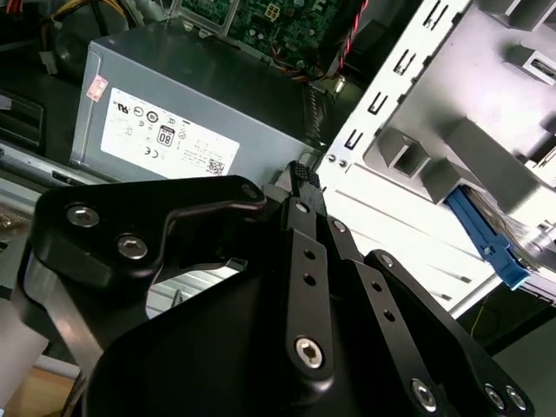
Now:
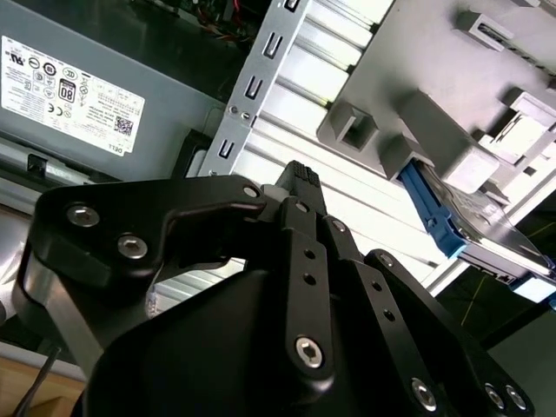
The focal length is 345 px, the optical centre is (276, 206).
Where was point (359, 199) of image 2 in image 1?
[399, 219]
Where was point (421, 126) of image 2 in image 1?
[474, 156]
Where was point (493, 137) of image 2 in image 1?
[536, 162]
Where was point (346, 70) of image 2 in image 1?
[397, 100]
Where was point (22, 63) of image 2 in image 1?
[127, 112]
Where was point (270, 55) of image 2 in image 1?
[374, 111]
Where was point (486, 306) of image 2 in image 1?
[495, 310]
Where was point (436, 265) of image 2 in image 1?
[469, 280]
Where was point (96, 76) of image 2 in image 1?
[196, 123]
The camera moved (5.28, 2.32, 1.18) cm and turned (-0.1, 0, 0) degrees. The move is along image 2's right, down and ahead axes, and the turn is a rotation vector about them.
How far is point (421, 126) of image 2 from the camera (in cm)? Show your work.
Same point in image 1: (474, 156)
Lens distortion: small
Without the rotation = (474, 156) rotated by (0.1, 0, 0) degrees = (474, 155)
Parallax in x = 474 - 421 = 53 px
Pixels from centre = 474 - 276 = 198 px
Depth = (focal length × move right - pixels from centre × move ahead) / parallax = (345 × 5.28 - 198 × 1.18) / 53 = (1821.6 - 233.64) / 53 = 1587.96 / 53 = 30.0 cm
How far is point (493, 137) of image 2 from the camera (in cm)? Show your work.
Same point in image 1: (536, 162)
Lens distortion: small
Without the rotation = (536, 162) rotated by (0.1, 0, 0) degrees = (536, 161)
Parallax in x = 536 - 493 = 43 px
Pixels from centre = 536 - 276 = 260 px
Depth = (focal length × move right - pixels from centre × move ahead) / parallax = (345 × 5.28 - 260 × 1.18) / 43 = (1821.6 - 306.8) / 43 = 1514.8 / 43 = 35.2 cm
